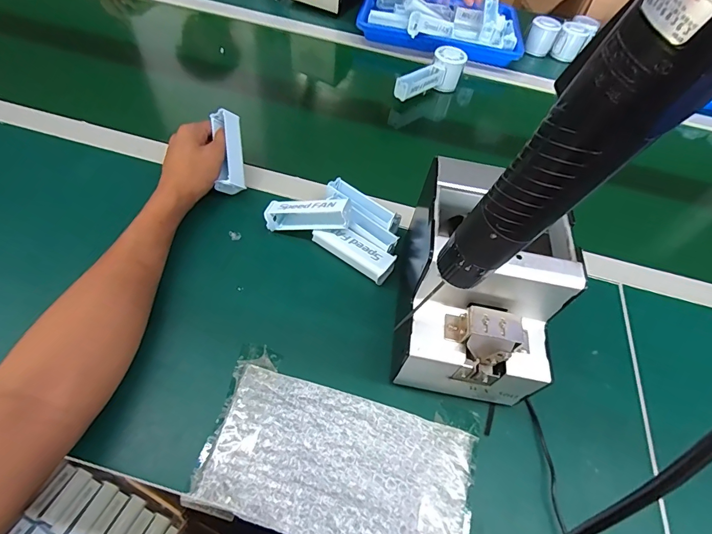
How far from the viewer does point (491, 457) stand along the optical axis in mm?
362

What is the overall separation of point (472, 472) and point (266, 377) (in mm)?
208

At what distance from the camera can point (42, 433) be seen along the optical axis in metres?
0.271

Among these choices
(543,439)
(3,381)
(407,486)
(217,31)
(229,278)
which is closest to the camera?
(3,381)

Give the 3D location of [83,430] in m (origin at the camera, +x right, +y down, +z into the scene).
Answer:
(-0.221, 0.132, 0.309)

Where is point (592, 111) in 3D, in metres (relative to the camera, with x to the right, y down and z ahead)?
(0.087, -0.057, 0.146)

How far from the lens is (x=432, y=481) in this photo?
342 mm

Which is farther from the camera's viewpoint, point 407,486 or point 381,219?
point 381,219

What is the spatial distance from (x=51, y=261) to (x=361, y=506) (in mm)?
679

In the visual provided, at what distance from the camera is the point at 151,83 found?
1.759 metres

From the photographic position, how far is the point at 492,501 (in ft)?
1.116

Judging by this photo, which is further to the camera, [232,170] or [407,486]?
[232,170]

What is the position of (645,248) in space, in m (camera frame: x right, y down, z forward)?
(0.682, -0.043, 0.935)

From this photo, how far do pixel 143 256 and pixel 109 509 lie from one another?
0.695m

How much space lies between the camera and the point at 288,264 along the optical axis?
465 millimetres

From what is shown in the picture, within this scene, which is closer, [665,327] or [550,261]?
[550,261]

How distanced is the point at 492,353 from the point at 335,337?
163mm

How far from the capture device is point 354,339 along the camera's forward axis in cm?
41.9

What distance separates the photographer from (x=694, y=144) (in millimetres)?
806

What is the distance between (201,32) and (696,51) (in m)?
1.491

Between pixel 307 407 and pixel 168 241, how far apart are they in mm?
235

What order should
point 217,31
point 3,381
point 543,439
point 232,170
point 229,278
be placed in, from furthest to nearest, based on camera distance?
point 217,31, point 232,170, point 229,278, point 543,439, point 3,381

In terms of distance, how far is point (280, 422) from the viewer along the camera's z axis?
1.161 ft
